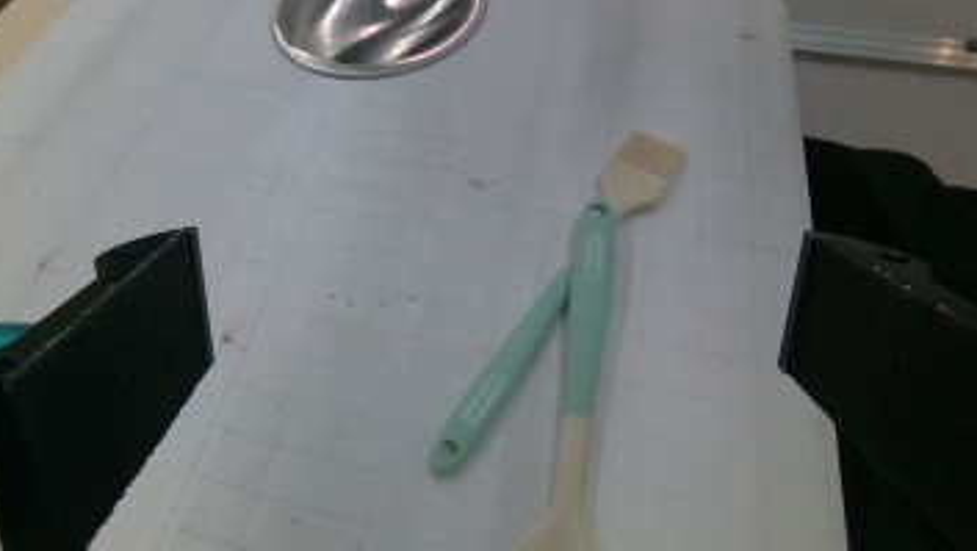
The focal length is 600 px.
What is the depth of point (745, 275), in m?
0.27
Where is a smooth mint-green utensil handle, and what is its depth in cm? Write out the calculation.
Location: (480, 405)
Edge pixels: (436, 472), (569, 271)
Size in the image = √((569 − 436)² + (472 − 271)²) = 241 px
Real size ≈ 10.6 cm
Depth = focal length × real size ÷ size in the image = 600 × 10.6 ÷ 241 = 26.4 cm
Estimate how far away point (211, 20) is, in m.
0.42
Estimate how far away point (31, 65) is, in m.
0.41
